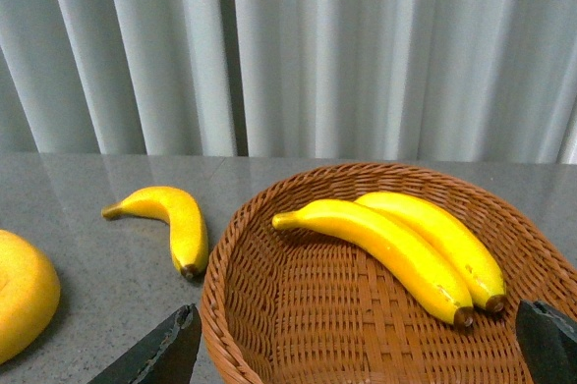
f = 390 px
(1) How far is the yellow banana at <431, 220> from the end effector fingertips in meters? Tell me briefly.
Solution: 0.281 metres from the fingertips.
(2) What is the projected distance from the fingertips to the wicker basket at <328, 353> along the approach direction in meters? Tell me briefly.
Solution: Close to 0.116 metres.
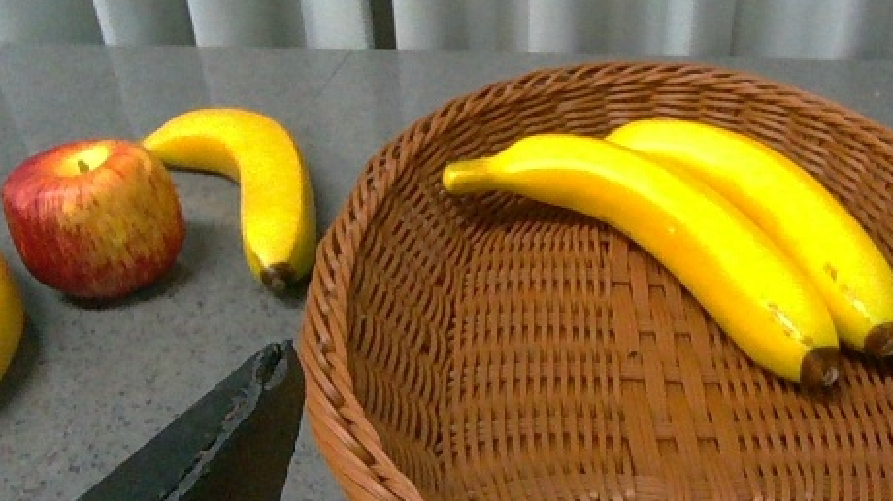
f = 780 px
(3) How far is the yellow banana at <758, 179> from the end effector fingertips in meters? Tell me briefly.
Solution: 0.279 metres from the fingertips.
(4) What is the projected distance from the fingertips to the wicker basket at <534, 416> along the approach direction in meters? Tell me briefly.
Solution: Close to 0.126 metres.
